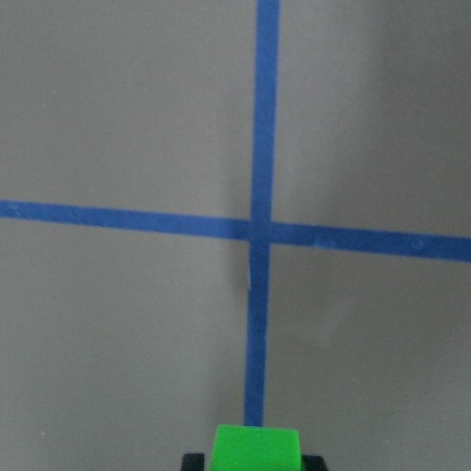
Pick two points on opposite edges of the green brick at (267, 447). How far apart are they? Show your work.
True size ~ 3.0 cm
Edge pixels: (212, 447), (299, 447)
Size in pixels = 299 - 212 = 87 px
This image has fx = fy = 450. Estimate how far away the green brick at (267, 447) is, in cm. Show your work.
Depth = focal length * true size / size in pixels = 450 * 3.0 / 87 = 15.5 cm
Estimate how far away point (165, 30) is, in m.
0.209
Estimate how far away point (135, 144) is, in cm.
22.4
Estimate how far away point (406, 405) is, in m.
0.204
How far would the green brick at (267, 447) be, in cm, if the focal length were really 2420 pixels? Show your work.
Depth = focal length * true size / size in pixels = 2420 * 3.0 / 87 = 83.4 cm
